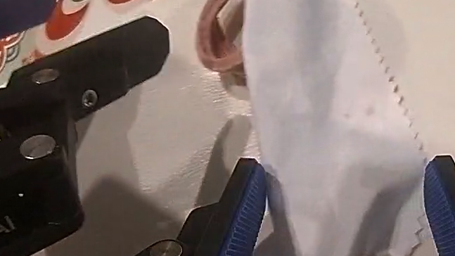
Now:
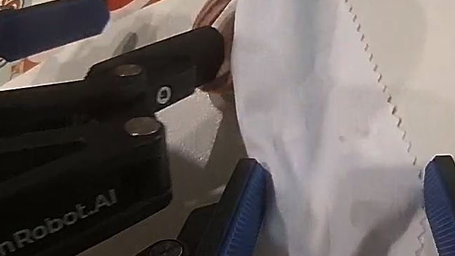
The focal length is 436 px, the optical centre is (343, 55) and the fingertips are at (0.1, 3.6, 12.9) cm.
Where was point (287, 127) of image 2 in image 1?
[296, 108]
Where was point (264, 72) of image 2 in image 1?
[274, 55]
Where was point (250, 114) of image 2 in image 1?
[262, 95]
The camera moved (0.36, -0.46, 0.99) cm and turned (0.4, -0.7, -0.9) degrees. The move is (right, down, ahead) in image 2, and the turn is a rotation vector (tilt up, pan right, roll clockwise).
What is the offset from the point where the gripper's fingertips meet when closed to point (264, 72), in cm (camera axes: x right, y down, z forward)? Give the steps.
Match in image 1: (274, 55)
Lens distortion: too large to triangulate
Depth: about 13.5 cm
Right of the camera = (x - centre x) * depth / focal length = (264 - 343) * 13.5 / 436 = -2.4 cm
Down from the camera = (y - centre y) * depth / focal length = (72 - 55) * 13.5 / 436 = 0.5 cm
Offset = (right, down, depth) - fingertips = (-2.4, 0.5, 13.5) - (0.1, 3.6, 12.9) = (-2.5, -3.1, 0.6) cm
Would the fingertips close on that exact spot? no
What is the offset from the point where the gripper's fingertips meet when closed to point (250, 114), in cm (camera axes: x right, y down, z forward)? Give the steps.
Match in image 1: (262, 95)
Lens distortion: small
Without the rotation = (262, 95) rotated by (-0.4, 0.7, 0.9) degrees = (267, 97)
Shift in x = 267 - 250 = 17 px
Pixels from centre = 267 - 343 = -76 px
Depth = (focal length * move right - pixels from centre * move ahead) / shift = (436 * 0.36 - (-76) * 0.99) / 17 = (156.96 - (-75.24)) / 17 = 232.2 / 17 = 13.7 cm
Right of the camera = (x - centre x) * depth / focal length = (250 - 343) * 13.7 / 436 = -2.9 cm
Down from the camera = (y - centre y) * depth / focal length = (114 - 55) * 13.7 / 436 = 1.9 cm
Offset = (right, down, depth) - fingertips = (-2.9, 1.9, 13.7) - (0.1, 3.6, 12.9) = (-3.0, -1.7, 0.8) cm
Would the fingertips close on that exact spot? maybe
